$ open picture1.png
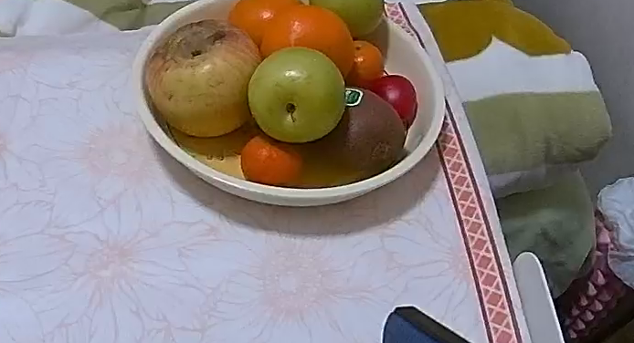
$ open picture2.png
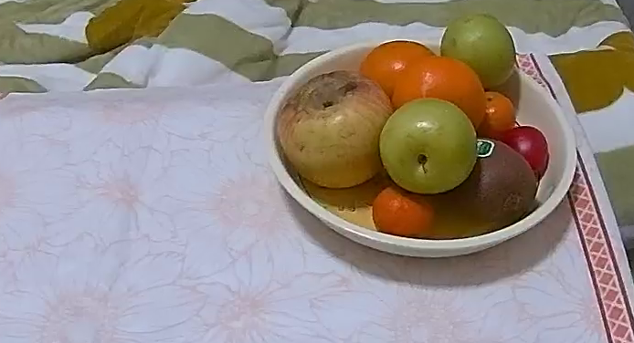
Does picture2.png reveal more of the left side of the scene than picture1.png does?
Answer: Yes.
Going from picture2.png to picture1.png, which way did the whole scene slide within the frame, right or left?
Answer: Left.
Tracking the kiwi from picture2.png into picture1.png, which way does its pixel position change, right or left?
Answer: Left.
